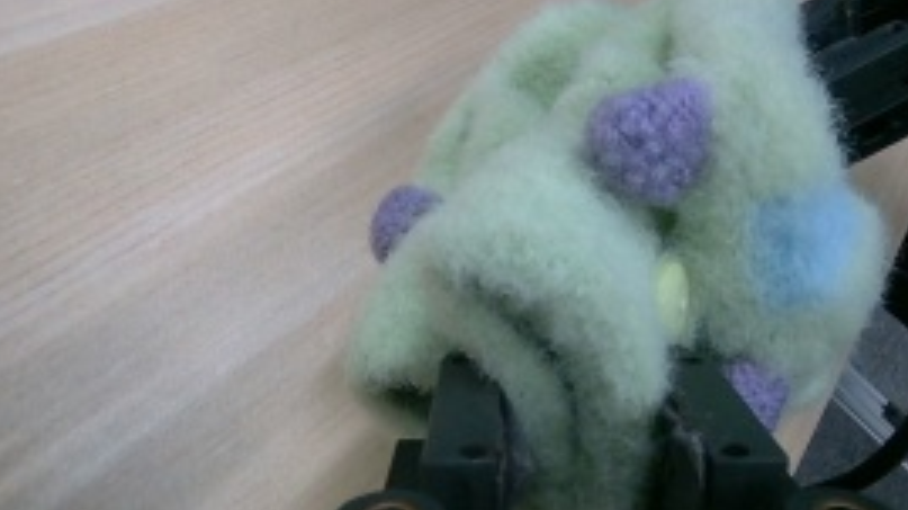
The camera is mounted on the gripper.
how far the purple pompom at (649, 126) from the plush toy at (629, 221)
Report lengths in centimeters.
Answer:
1.2 cm
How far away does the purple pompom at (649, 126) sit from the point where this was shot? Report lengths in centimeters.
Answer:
8.8 cm
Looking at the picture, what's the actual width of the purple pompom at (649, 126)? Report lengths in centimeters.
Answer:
1.5 cm
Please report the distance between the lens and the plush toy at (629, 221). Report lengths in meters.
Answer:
0.092 m
